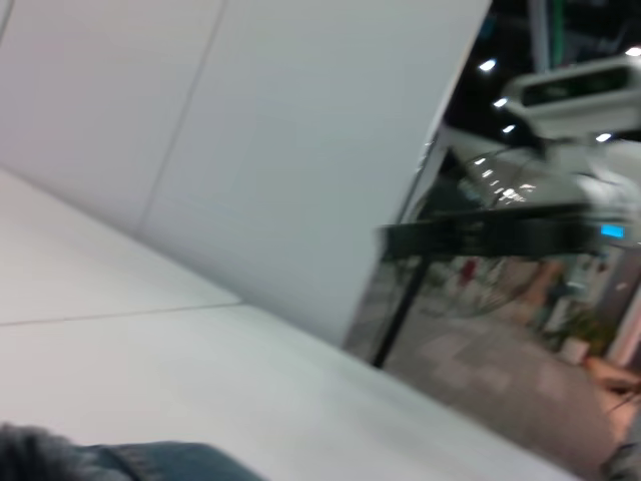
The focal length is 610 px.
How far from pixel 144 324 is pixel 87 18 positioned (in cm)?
61.3

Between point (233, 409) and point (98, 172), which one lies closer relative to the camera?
point (233, 409)

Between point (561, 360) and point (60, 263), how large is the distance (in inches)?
211.17

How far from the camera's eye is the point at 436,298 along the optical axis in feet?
16.074

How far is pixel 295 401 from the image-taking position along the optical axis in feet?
1.962

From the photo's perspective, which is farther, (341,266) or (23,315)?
(341,266)

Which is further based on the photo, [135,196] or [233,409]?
[135,196]

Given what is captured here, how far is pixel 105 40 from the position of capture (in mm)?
996

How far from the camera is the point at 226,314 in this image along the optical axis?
79.3 centimetres

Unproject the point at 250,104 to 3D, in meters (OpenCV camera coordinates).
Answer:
(-0.096, -0.212, 0.927)

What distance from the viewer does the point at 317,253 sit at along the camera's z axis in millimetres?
893

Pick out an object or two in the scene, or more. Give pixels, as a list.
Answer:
- glass partition (461,326)

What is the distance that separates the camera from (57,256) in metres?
0.737

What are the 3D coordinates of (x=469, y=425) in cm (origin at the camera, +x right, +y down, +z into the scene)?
(19.1, 22.4, 75.7)

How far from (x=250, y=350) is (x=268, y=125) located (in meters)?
0.374

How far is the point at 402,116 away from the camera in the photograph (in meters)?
0.863

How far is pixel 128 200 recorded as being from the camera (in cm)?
99.2

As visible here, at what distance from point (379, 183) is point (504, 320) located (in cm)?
490.9
